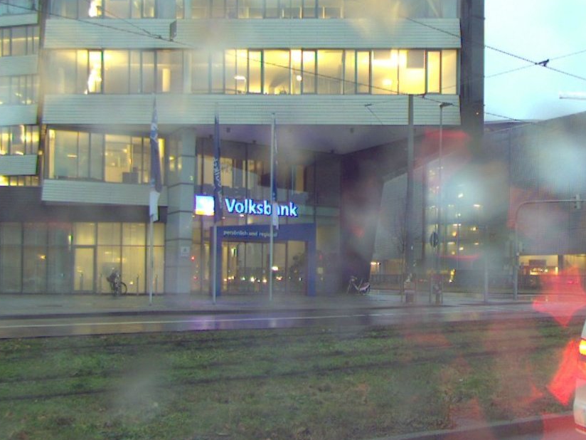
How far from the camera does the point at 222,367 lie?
9178 mm

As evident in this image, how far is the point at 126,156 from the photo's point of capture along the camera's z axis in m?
37.1

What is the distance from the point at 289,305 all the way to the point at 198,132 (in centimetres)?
1734

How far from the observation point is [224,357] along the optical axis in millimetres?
10309

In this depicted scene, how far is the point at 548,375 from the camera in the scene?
8.80 m

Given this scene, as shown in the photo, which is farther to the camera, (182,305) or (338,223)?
(338,223)

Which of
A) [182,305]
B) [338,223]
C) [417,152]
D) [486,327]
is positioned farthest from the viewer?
[338,223]

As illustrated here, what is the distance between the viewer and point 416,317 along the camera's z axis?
19.7m

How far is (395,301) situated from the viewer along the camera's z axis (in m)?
27.0

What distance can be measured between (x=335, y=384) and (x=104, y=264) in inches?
1268

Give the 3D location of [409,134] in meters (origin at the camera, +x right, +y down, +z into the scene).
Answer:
(5.15, -3.62, 31.36)

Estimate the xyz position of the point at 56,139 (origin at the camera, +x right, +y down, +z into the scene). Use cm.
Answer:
(-1207, -391, 3615)

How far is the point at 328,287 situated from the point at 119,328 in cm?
2799

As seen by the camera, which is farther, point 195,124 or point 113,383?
point 195,124

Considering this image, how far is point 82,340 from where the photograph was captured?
13.0m

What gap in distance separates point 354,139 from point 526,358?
101ft

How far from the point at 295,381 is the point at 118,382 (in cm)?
207

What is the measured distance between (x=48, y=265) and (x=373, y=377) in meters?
33.3

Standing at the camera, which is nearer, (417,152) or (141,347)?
(141,347)

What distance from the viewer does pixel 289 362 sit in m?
9.82

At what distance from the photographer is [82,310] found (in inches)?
761

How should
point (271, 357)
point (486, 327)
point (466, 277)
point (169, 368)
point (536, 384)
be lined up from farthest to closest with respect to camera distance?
point (466, 277) > point (486, 327) > point (271, 357) > point (169, 368) > point (536, 384)

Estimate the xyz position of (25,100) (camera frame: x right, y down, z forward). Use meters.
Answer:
(-20.23, -8.63, 53.78)
